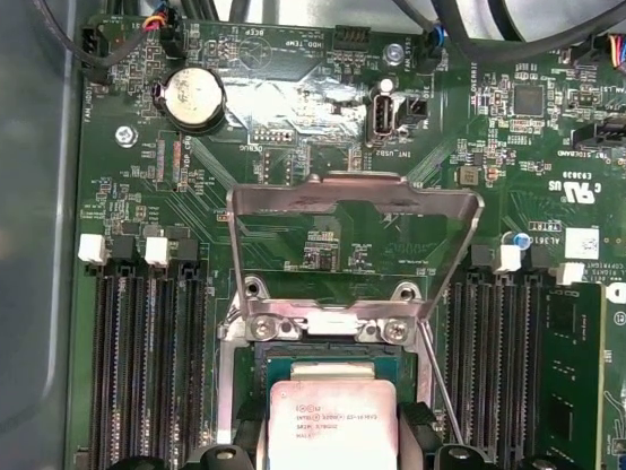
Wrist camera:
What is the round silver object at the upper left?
a coin cell battery
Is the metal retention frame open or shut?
open
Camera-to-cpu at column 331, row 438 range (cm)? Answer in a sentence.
From the lens, the cpu at column 331, row 438 is about 14.4 cm away.
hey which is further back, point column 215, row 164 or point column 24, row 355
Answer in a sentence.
Of point column 215, row 164 and point column 24, row 355, the more remote from the camera is point column 215, row 164.
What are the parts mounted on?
a green circuit board
